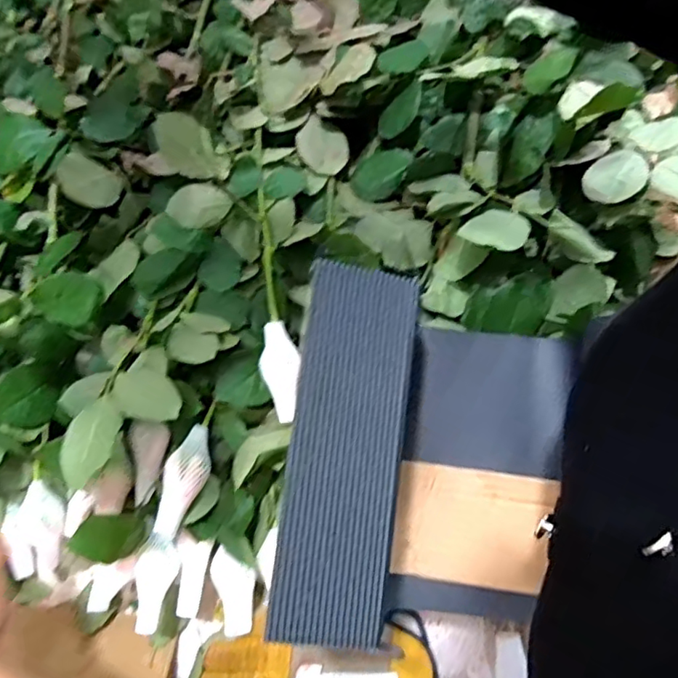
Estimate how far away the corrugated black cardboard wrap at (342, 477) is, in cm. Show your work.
Opposite edges: (367, 269), (324, 649)
Physical size ~ 21.9 cm
Apparent size = sqrt((367 - 324)**2 + (649 - 269)**2) = 382 px
Focal length ~ 560 px
Distance = focal length * physical size / apparent size = 560 * 21.9 / 382 = 32.1 cm
